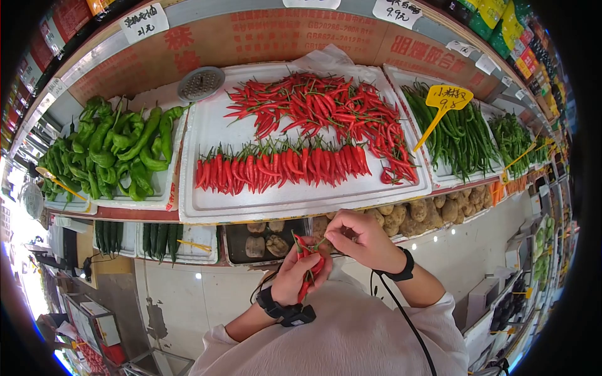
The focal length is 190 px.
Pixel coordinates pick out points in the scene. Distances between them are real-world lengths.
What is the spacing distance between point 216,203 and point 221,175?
63 mm

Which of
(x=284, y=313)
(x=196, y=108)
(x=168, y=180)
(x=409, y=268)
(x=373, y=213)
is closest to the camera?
(x=409, y=268)

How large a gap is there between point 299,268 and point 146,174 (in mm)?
394

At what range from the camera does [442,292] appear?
24.1 cm

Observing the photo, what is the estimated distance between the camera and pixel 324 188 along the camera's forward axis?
0.414m

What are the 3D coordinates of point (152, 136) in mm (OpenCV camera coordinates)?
(-349, -104, 386)

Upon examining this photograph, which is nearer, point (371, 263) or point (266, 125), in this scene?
point (371, 263)

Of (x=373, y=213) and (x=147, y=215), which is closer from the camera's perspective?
(x=147, y=215)

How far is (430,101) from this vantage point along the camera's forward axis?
0.857 feet

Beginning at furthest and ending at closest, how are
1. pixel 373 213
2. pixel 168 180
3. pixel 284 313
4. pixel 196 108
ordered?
pixel 373 213
pixel 196 108
pixel 168 180
pixel 284 313

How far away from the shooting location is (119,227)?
62.9 cm

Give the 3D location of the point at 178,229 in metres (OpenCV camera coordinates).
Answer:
(-0.472, 0.219, 0.685)

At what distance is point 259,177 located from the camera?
1.289ft

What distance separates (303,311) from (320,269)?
0.293ft

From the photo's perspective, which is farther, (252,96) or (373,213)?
(373,213)

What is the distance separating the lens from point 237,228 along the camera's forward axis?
2.441ft

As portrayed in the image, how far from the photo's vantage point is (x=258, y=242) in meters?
0.700

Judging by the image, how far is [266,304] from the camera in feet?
0.913

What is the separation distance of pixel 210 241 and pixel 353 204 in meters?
0.595

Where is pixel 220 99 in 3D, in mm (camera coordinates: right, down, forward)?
(-194, -216, 478)

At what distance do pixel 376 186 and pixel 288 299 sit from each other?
0.311 metres

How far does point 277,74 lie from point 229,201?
393 mm

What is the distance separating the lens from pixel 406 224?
0.676 m
